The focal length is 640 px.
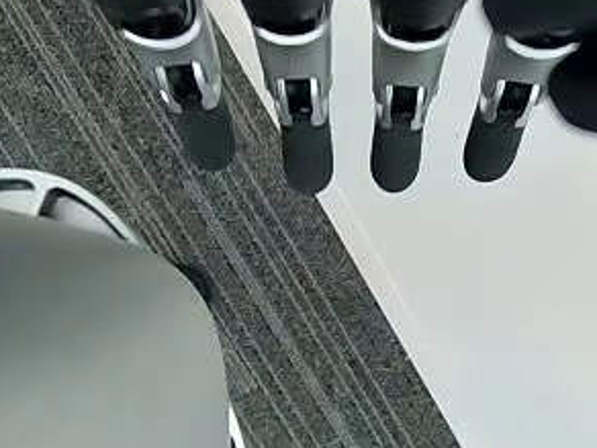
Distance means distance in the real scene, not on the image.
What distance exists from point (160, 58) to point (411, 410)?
1.830 ft

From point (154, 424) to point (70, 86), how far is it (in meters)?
0.554

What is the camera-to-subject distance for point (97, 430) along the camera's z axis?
11.8 centimetres

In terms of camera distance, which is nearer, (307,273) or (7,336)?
(7,336)

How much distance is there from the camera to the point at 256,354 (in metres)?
0.629

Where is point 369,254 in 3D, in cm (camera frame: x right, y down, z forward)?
(6.5, 2.8, 59.0)

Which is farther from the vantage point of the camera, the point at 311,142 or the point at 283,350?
the point at 283,350

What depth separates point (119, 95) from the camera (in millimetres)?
641

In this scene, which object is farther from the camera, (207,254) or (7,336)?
(207,254)

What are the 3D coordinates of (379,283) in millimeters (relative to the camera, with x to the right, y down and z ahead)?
(77, 56, 606)

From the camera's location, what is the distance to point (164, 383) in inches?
5.79

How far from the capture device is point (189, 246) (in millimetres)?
633

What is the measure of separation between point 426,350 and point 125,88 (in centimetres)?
36.4

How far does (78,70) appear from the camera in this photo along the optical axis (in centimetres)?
64.1

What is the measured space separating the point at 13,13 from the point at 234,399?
39.3cm

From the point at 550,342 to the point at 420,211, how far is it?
5.26 inches

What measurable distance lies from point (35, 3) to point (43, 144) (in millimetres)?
122

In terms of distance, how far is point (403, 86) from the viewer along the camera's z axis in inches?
6.14

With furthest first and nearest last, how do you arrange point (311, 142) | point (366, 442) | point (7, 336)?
1. point (366, 442)
2. point (311, 142)
3. point (7, 336)

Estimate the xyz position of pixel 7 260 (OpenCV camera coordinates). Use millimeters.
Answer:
(-53, 8, 130)

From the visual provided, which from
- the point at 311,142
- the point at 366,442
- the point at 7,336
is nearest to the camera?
the point at 7,336

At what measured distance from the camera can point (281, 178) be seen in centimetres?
64.2

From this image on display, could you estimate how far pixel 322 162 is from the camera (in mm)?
193
